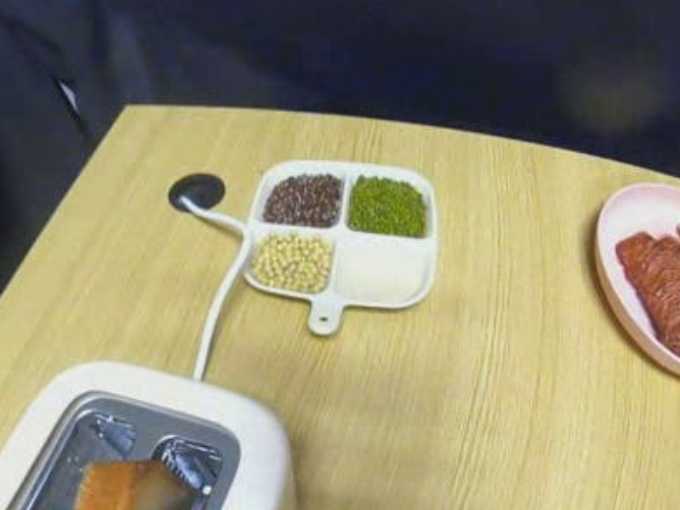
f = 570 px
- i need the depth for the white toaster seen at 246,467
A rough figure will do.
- about 0.20m
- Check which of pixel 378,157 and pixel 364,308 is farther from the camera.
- pixel 378,157
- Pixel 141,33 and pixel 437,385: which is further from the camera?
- pixel 141,33
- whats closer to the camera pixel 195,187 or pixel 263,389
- pixel 263,389
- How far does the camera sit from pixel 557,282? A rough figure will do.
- about 0.46m
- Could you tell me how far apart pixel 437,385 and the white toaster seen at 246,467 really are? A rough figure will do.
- about 0.23m
